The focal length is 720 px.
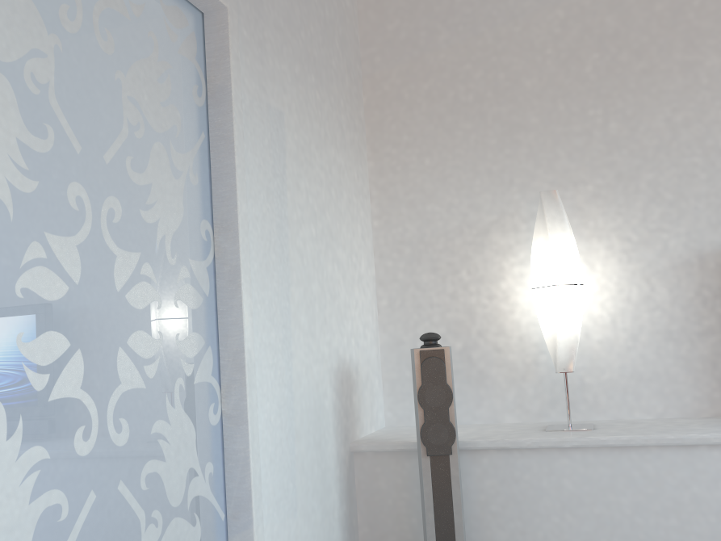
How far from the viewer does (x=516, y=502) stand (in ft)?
11.3

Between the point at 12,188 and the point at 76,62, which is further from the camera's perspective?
the point at 76,62

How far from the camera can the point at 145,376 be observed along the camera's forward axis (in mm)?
2236

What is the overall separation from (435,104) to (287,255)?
1.72 meters

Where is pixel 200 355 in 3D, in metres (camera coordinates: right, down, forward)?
(-0.57, 0.30, 2.55)

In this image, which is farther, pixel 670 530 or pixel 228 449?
pixel 670 530

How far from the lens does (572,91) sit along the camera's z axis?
161 inches

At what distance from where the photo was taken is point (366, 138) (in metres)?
4.47

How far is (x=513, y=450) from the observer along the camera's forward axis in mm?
3456

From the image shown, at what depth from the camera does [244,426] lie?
2.62 meters

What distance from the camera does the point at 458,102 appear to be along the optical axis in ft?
14.1

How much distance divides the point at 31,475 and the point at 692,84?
3703 millimetres

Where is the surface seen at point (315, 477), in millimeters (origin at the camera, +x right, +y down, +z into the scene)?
(-202, 928, 3198)

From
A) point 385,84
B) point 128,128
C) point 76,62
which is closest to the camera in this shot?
point 76,62

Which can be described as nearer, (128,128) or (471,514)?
(128,128)

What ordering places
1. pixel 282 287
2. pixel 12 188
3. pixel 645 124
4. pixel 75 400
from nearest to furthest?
pixel 12 188 → pixel 75 400 → pixel 282 287 → pixel 645 124

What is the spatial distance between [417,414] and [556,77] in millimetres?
2140

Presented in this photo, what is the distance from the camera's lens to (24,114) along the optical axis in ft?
6.10

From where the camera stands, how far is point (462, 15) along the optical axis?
14.2ft

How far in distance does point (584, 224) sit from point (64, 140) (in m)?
2.90

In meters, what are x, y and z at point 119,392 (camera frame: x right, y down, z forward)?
(-0.71, 0.36, 2.11)

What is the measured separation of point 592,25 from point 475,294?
1674 millimetres

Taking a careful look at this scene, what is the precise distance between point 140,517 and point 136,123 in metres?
1.23
